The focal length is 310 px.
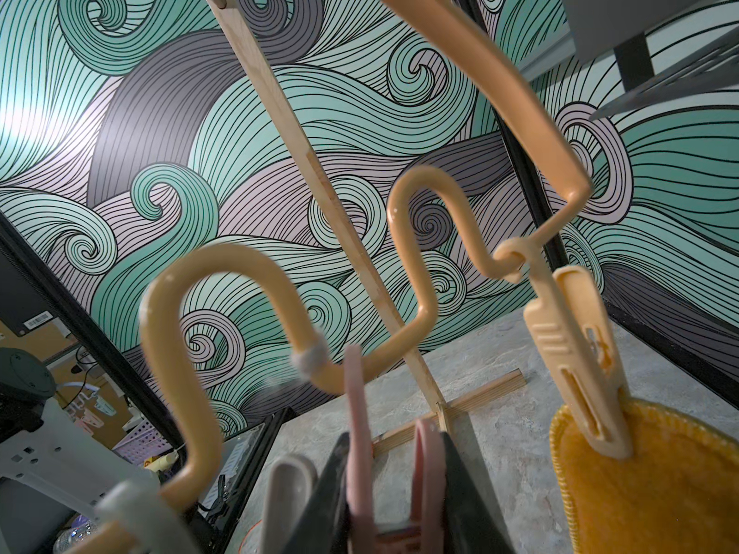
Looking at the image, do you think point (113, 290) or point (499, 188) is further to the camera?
point (113, 290)

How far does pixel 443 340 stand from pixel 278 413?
453 mm

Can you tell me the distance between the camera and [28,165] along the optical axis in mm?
730

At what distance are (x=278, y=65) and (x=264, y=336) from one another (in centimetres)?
56.0

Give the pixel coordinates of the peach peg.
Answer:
(581, 365)

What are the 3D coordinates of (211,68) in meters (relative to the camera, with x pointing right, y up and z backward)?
(-0.303, 0.377, -0.624)

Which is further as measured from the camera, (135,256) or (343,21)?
(135,256)

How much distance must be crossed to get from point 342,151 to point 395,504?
1.906 feet

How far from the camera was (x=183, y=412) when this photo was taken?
0.091 metres

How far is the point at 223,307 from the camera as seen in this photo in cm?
79.3

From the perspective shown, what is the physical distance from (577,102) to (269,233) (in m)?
0.612

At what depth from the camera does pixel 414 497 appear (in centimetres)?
7.2

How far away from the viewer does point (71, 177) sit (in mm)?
727

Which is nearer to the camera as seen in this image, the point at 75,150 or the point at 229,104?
the point at 229,104

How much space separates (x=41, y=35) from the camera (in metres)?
0.642

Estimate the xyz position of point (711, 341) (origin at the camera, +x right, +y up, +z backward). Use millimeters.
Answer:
(399, -70, -332)

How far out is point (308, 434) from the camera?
2.247 feet

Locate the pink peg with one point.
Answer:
[354, 407]

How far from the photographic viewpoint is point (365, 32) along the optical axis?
1.890 ft
